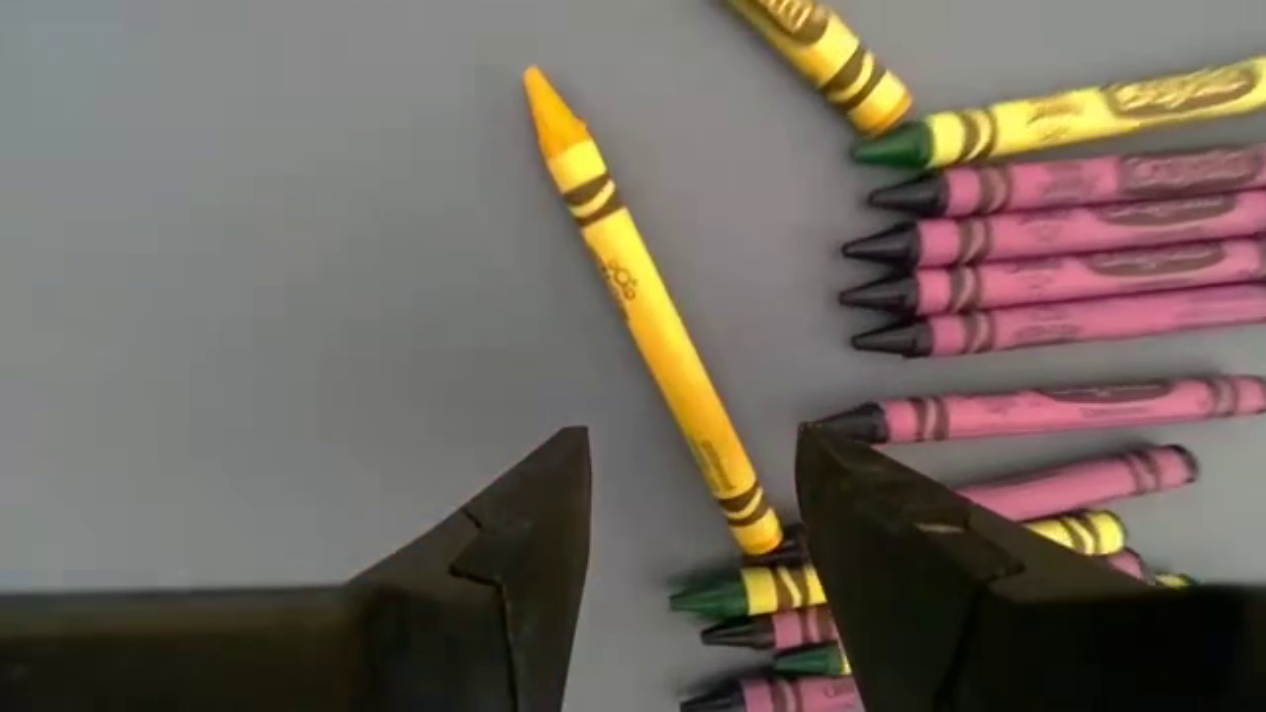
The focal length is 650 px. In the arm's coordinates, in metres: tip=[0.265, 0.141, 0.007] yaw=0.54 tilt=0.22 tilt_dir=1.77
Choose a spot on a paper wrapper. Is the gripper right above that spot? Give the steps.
Paper wrapper: pixel (645, 327)
Where the gripper would land: (690, 454)
Gap right in the picture: about -0.008 m
Gap up in the picture: about 0.022 m
Picture right, in the arm's axes = (cos(yaw), sin(yaw)) = (cos(0.54), sin(0.54)) = (0.858, 0.514)
Picture up, in the arm's axes = (-sin(yaw), cos(yaw)) = (-0.514, 0.858)
Move = gap right * picture right + gap up * picture up = -0.008 * (0.858, 0.514) + 0.022 * (-0.514, 0.858) = (-0.018, 0.015) m
Goal = tip + move = (0.265, 0.141) + (-0.018, 0.015) = (0.247, 0.156) m
Length of the move = sqrt((-0.018)^2 + 0.015^2) = 0.023 m
Lined up (within 0.02 m)? 0.023 >= 0.02, so no
